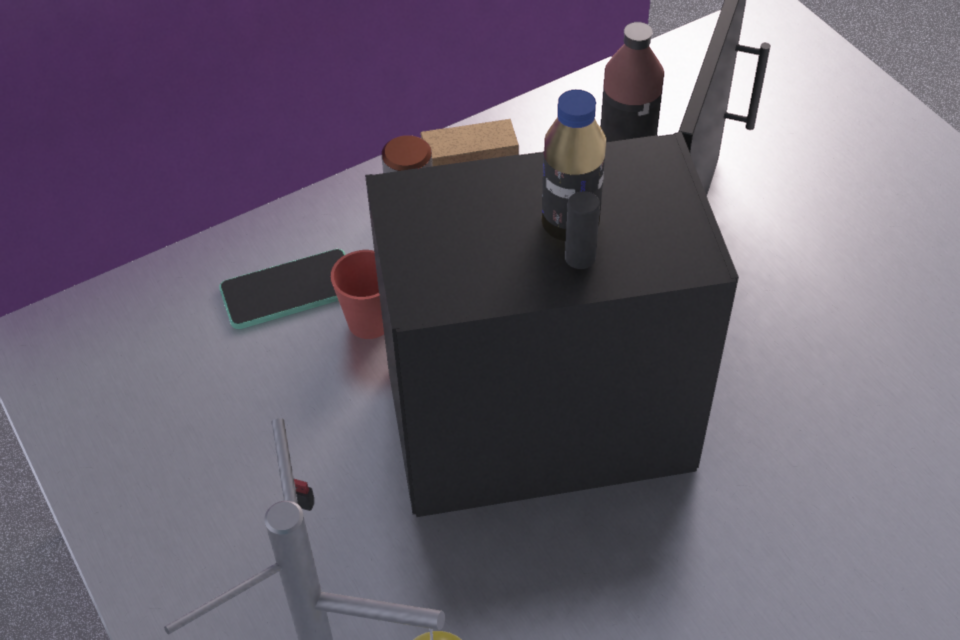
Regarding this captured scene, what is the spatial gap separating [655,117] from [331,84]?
1.787ft

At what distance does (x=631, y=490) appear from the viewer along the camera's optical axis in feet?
4.16

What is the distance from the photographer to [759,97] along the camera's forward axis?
1418 mm

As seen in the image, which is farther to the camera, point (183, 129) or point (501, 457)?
point (183, 129)

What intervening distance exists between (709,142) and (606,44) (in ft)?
2.54

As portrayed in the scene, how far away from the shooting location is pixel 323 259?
1.45m

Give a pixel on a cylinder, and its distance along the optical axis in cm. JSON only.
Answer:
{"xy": [582, 229], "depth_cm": 103.0}

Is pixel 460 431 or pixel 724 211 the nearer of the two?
pixel 460 431

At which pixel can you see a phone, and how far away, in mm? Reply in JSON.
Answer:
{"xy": [280, 290], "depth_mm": 1423}

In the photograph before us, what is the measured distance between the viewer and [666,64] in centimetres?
165.5

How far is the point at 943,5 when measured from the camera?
10.032 feet

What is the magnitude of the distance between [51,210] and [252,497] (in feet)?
2.11

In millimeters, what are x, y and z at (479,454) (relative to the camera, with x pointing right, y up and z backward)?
(0, -121, -1188)

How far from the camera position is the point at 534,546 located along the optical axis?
4.044ft

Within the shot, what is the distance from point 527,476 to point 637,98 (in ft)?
1.50

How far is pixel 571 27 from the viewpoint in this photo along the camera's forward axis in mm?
2013

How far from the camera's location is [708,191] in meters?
1.51

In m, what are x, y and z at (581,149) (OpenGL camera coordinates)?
(0.078, 0.131, -1.011)

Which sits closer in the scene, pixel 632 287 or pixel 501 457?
pixel 632 287
